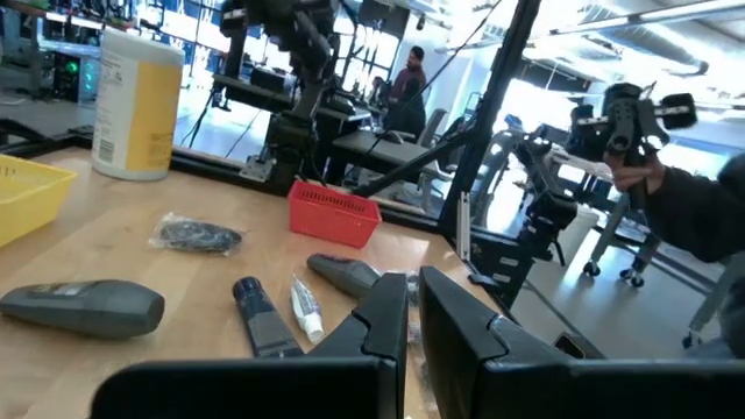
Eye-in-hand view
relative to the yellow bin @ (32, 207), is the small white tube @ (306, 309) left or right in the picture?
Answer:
right
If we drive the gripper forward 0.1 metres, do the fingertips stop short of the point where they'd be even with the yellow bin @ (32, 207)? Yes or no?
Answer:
yes
